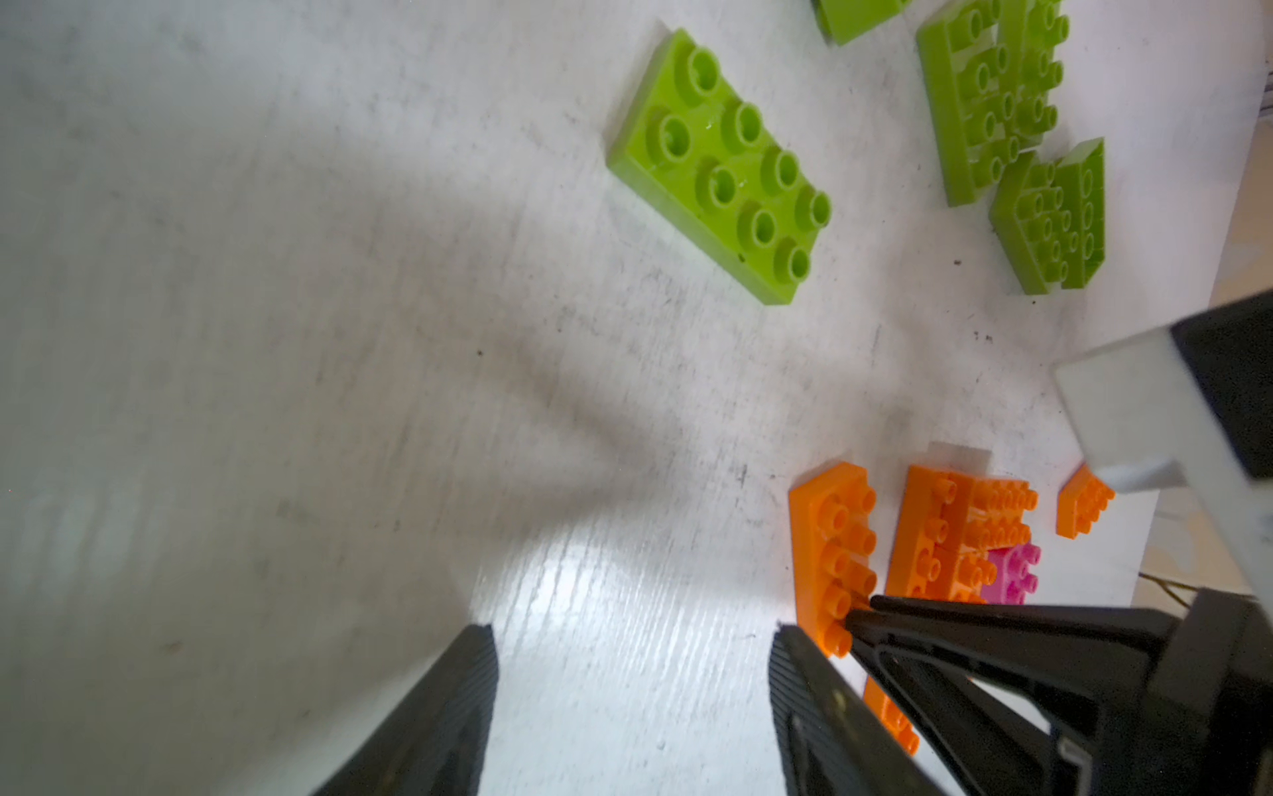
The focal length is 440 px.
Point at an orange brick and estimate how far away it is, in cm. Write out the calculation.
Position in the image: (833, 540)
Opposite edges: (831, 469), (834, 655)
Size in pixels = √((834 - 831)² + (655 - 469)²) = 186 px
Physical size ≈ 6.6 cm
Distance from the camera = focal length × physical size / size in pixels = 440 × 6.6 / 186 = 15.6 cm
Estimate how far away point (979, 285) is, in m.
0.204
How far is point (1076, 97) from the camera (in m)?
0.233
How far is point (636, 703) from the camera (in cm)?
13.1
